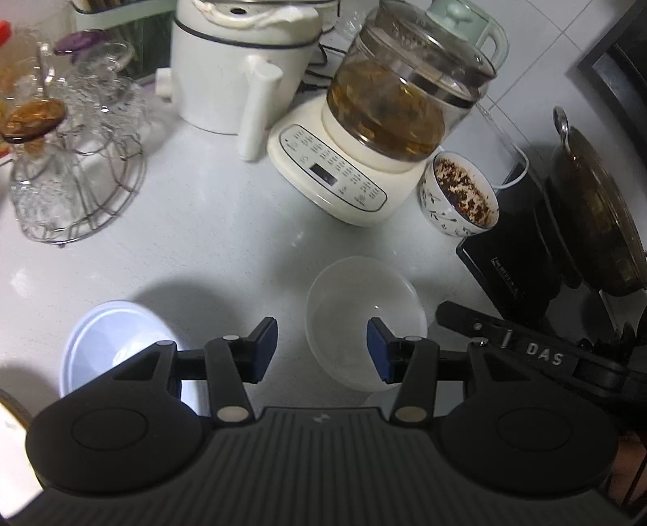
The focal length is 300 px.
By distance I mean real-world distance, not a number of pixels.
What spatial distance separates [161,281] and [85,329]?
0.09 m

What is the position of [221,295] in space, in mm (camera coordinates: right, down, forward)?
(-90, 37, 259)

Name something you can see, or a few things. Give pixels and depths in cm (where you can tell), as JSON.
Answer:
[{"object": "white counter", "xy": [202, 243], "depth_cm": 27.1}, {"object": "pale blue bowl", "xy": [109, 340], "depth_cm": 18.2}, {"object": "translucent bowl", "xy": [364, 324]}]

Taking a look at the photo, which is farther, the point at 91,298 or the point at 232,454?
the point at 91,298

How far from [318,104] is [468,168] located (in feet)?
0.75

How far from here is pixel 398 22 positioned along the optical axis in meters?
0.21

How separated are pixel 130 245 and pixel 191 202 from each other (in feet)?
0.25

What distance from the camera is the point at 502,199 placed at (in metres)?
0.49

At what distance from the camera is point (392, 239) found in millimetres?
356

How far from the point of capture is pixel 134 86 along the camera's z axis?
0.699ft

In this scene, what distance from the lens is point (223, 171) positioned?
0.31 metres

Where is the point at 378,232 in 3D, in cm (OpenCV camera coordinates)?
(6.5, -2.5, 35.1)

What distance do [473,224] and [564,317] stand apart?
0.34m

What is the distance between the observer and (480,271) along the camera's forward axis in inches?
14.99

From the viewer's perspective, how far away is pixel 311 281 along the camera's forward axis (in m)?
0.29

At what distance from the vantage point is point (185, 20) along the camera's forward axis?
0.658 ft

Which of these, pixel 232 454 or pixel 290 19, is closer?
pixel 232 454

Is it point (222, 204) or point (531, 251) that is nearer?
point (222, 204)
